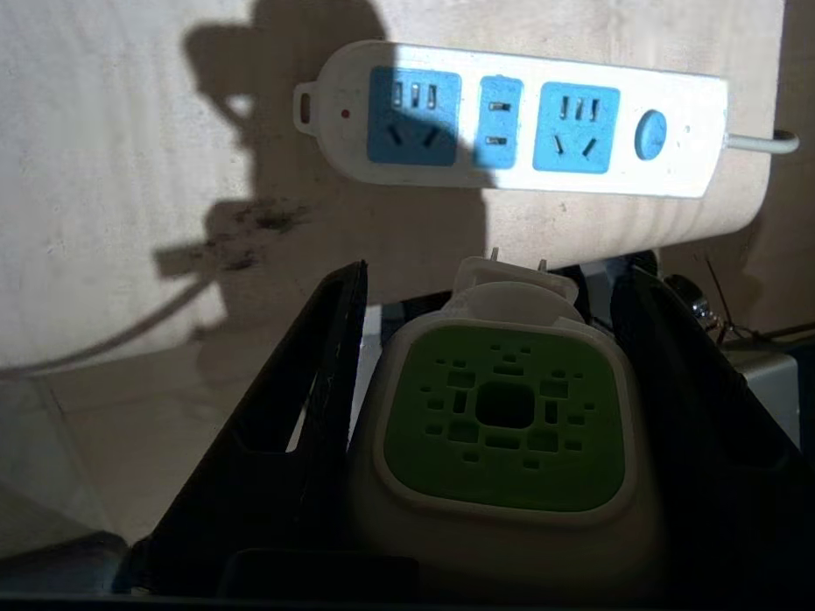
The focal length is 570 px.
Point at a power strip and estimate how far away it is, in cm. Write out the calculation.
Pixel: (667, 86)
Edge pixels: (294, 104), (722, 147)
Size in the image = √((722 − 294)² + (147 − 104)²) = 430 px
Actual size ≈ 18.5 cm
Distance from the camera = focal length × actual size ÷ size in the image = 570 × 18.5 ÷ 430 = 24.5 cm
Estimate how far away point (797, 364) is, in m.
0.495
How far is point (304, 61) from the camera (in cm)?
23.0
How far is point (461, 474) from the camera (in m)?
0.079
